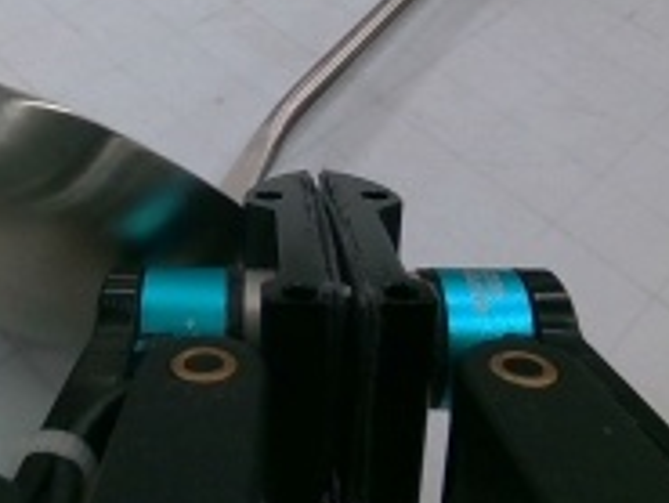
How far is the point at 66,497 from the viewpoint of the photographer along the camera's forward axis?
60mm

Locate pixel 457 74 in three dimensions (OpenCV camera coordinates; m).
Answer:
(0.030, -0.044, 0.196)

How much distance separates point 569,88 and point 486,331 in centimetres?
13.0

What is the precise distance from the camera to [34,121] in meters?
0.085

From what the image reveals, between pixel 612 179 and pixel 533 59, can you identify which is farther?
pixel 533 59

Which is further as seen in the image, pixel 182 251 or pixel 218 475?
pixel 182 251

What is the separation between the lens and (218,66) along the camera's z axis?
184 millimetres

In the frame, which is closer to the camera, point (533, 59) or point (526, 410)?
point (526, 410)

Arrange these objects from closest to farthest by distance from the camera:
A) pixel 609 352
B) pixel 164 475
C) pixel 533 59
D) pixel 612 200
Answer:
pixel 164 475 < pixel 609 352 < pixel 612 200 < pixel 533 59

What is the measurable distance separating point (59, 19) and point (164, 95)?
38 mm

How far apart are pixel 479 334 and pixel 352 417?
0.052 feet

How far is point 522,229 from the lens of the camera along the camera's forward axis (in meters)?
0.169

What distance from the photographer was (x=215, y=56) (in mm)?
186

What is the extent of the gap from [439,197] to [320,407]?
9.6 cm

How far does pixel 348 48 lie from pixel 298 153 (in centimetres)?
3.9

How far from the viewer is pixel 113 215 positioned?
8.9 cm

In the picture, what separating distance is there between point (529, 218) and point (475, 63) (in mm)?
49

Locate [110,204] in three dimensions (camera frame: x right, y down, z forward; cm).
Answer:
(-2.6, -0.5, 8.9)

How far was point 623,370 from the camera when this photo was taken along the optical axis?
6.01 inches

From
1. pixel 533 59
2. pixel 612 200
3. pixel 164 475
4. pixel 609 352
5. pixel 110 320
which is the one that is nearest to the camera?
pixel 164 475

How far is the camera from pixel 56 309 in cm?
9.4

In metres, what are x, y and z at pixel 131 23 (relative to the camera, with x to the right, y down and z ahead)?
(-0.051, -0.057, 0.189)

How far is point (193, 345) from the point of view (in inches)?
2.89
